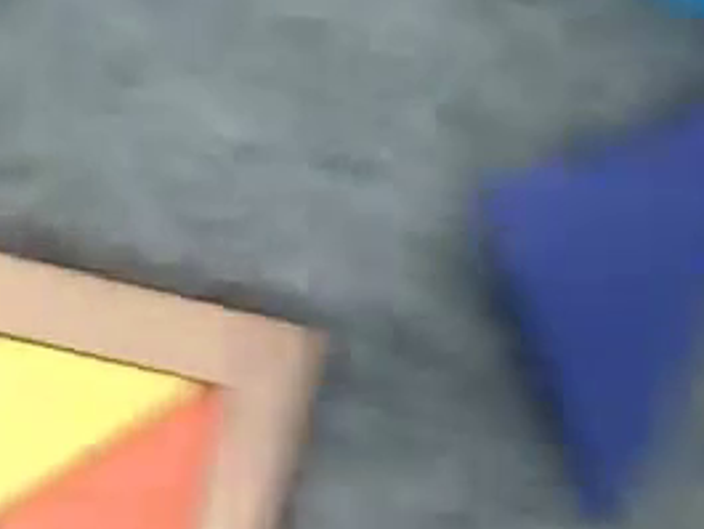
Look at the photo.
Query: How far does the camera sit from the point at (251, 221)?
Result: 170 millimeters
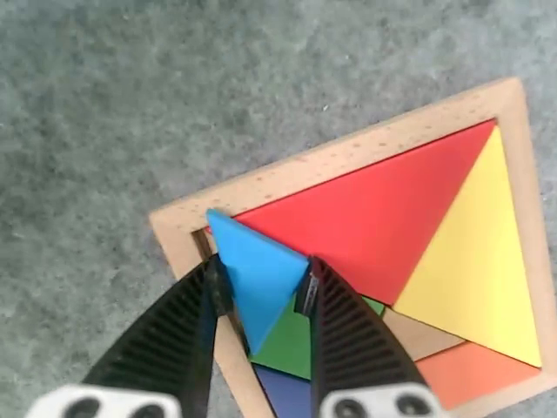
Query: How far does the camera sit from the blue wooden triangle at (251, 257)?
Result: 124 millimeters
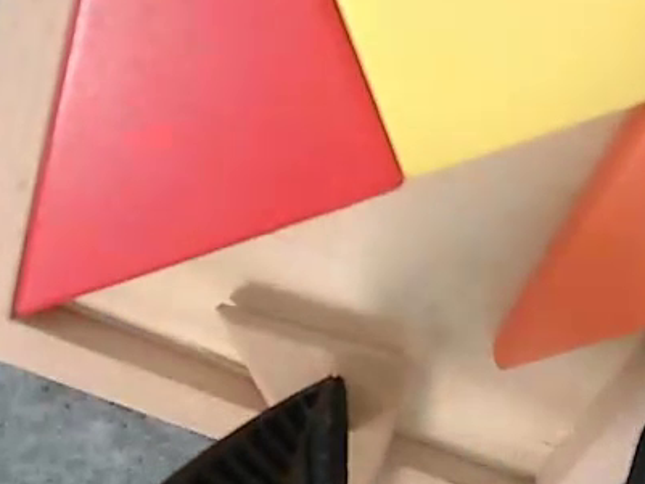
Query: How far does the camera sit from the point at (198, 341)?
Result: 135 millimeters
